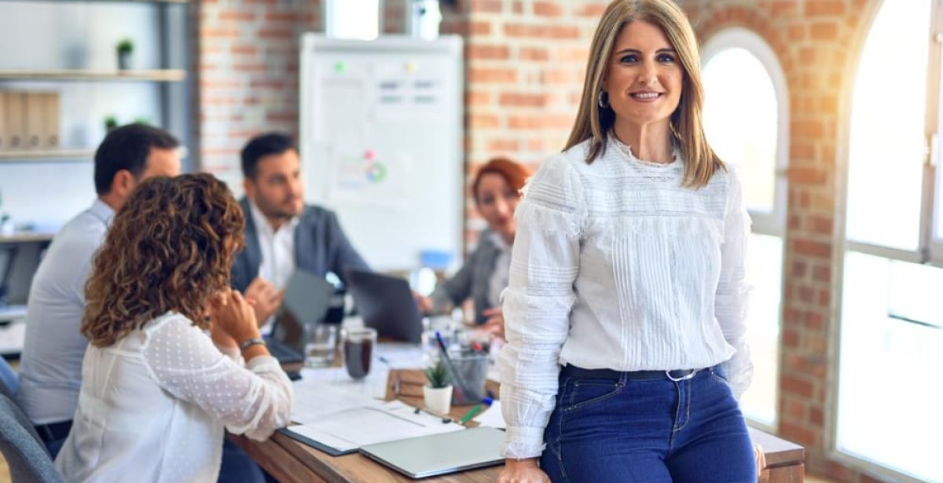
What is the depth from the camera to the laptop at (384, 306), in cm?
318.9
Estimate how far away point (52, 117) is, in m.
5.785
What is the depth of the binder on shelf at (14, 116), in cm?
568.8
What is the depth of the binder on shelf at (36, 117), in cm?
573.8
